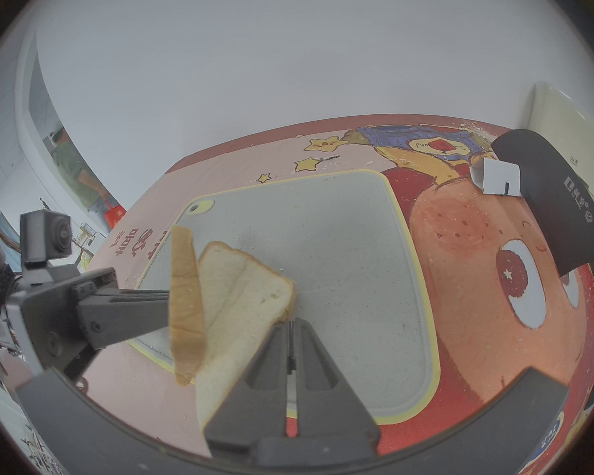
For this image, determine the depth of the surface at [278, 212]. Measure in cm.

The surface at [278, 212] is at a depth of 16.2 cm.

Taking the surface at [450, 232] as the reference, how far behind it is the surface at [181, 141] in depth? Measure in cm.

The surface at [181, 141] is more remote from the camera than the surface at [450, 232] by 33.8 cm.

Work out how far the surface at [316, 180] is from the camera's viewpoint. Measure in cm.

The surface at [316, 180] sits 18.2 cm from the camera.

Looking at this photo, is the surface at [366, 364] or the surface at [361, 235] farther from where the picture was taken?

Comparing the surface at [366, 364] with the surface at [361, 235], the object at greater depth is the surface at [361, 235].

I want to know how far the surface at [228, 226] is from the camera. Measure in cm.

Seen from the camera, the surface at [228, 226] lies at a depth of 16.8 cm.

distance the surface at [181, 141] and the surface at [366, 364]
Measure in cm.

The vector from the surface at [181, 141] to the surface at [366, 364] has a length of 66.7 cm.

